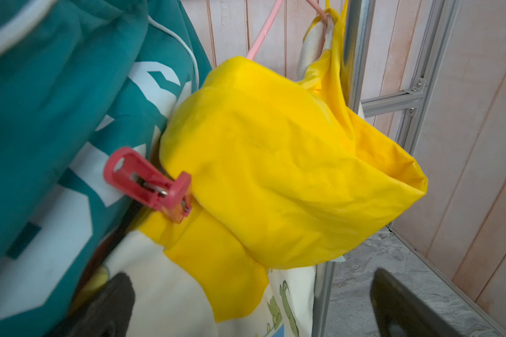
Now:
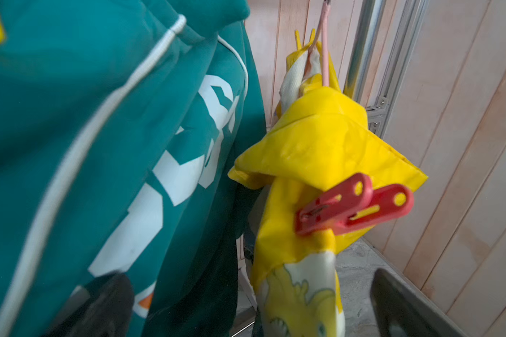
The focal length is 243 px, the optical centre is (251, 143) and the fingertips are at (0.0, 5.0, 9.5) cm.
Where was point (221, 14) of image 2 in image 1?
out of view
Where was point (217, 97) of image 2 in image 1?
[157, 82]
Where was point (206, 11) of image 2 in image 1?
out of view
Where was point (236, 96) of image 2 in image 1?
[187, 82]
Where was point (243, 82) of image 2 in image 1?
[192, 67]
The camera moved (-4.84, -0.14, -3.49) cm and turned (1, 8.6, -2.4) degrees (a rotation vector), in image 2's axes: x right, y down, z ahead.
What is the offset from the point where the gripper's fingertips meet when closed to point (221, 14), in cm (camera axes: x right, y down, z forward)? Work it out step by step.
In image 1: out of view, so can't triangulate
Estimated depth ≈ 12.4 cm
Right of the camera ≈ -1.5 cm
Down from the camera ≈ -6.2 cm
Offset = (right, down, depth) − fingertips = (-1.5, -6.2, 12.4) − (0.0, 5.0, 9.5) = (-1.5, -11.2, 2.9) cm
Between the fingers? no
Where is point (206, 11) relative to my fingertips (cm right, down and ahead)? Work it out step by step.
In image 1: out of view, so can't triangulate
Estimated depth ≈ 11.7 cm
Right of the camera ≈ -2.2 cm
Down from the camera ≈ -6.0 cm
Offset = (right, down, depth) − fingertips = (-2.2, -6.0, 11.7) − (0.0, 5.0, 9.5) = (-2.2, -11.0, 2.2) cm
Between the fingers? no
